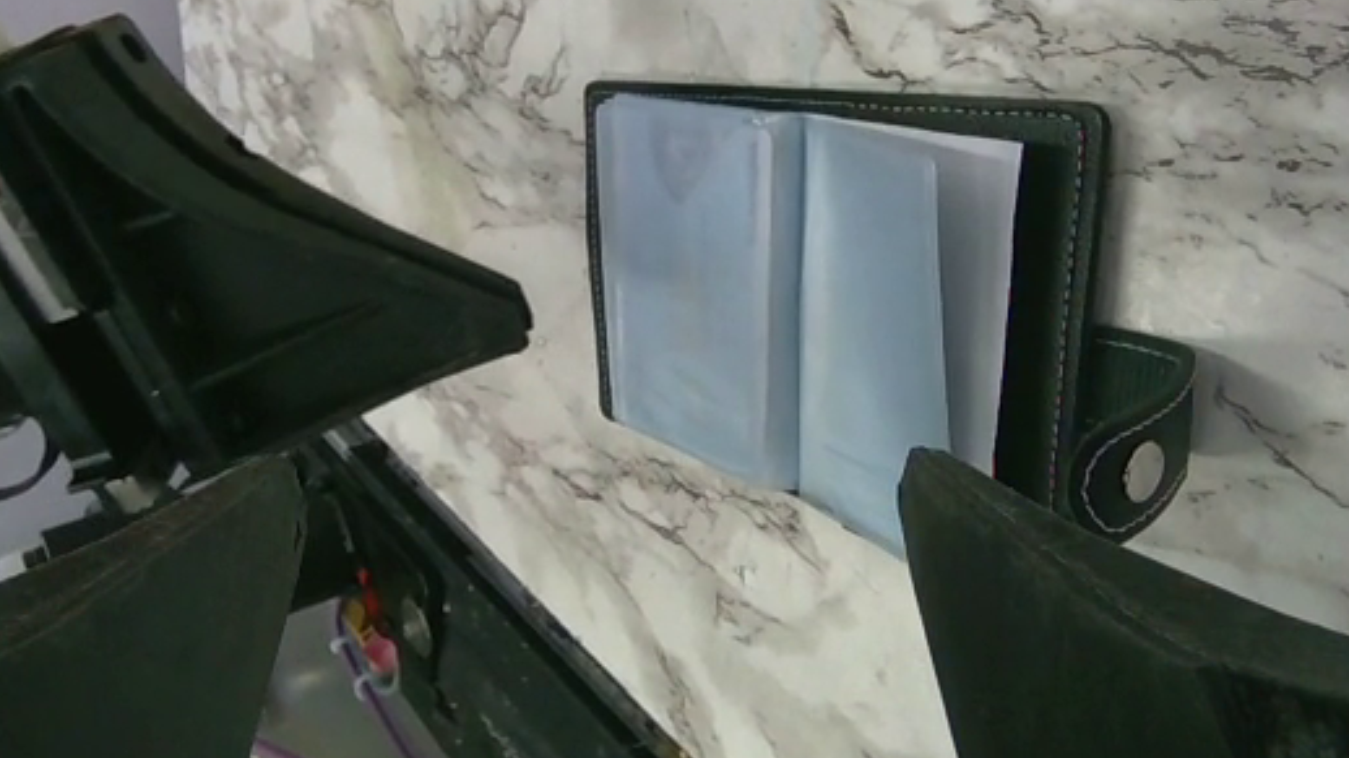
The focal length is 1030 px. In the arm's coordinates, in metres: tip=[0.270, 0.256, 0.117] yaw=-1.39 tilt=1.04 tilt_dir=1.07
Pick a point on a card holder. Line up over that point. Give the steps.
Card holder: at (1128, 379)
Going straight down, the gripper lands at: (960, 359)
Error right in the image: about 0.025 m
Error up in the image: about -0.001 m
Image right, in the arm's axes = (cos(yaw), sin(yaw)) = (cos(-1.39), sin(-1.39)) = (0.180, -0.984)
Image up, in the arm's axes = (-sin(yaw), cos(yaw)) = (0.984, 0.180)
Move = error right * image right + error up * image up = 0.025 * (0.180, -0.984) + (-0.001) * (0.984, 0.180) = (0.004, -0.025) m
New position = tip + move = (0.270, 0.256) + (0.004, -0.025) = (0.274, 0.231) m
Distance to move = sqrt(0.004^2 + (-0.025)^2) = 0.025 m
Lined up already (within 0.02 m)? 0.025 >= 0.02, so no
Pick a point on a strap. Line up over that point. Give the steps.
Strap: at (1128, 470)
Going straight down, the gripper lands at: (960, 359)
Error right in the image: about 0.039 m
Error up in the image: about -0.007 m
Image right, in the arm's axes = (cos(yaw), sin(yaw)) = (cos(-1.39), sin(-1.39)) = (0.180, -0.984)
Image up, in the arm's axes = (-sin(yaw), cos(yaw)) = (0.984, 0.180)
Move = error right * image right + error up * image up = 0.039 * (0.180, -0.984) + (-0.007) * (0.984, 0.180) = (0.000, -0.040) m
New position = tip + move = (0.270, 0.256) + (0.000, -0.040) = (0.270, 0.216) m
Distance to move = sqrt(0.000^2 + (-0.040)^2) = 0.040 m
Lined up already (within 0.02 m)? 0.040 >= 0.02, so no
